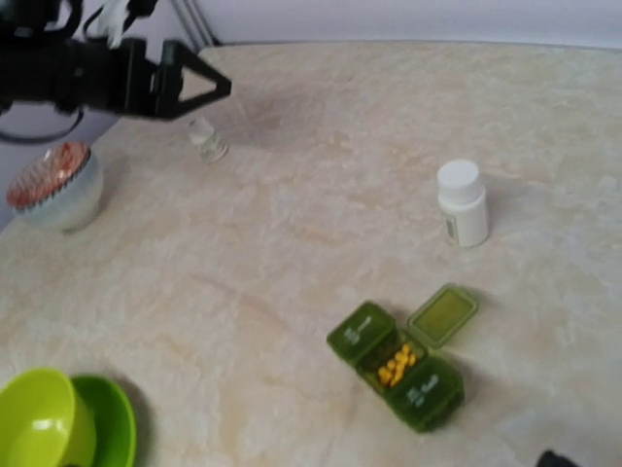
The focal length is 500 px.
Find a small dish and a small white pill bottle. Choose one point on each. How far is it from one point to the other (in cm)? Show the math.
Small dish: pixel (107, 401), depth ~ 35.7 cm
Small white pill bottle: pixel (461, 187), depth ~ 31.6 cm
Offset across the image ~ 30.1 cm
Depth offset = 35.7 - 31.6 = 4.1 cm
Straight-line distance = sqrt(offset across the image**2 + depth offset**2) = sqrt(30.1**2 + 4.1**2) = 30.4 cm
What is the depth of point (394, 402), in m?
0.267
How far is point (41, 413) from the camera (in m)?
0.359
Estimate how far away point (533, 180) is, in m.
0.375
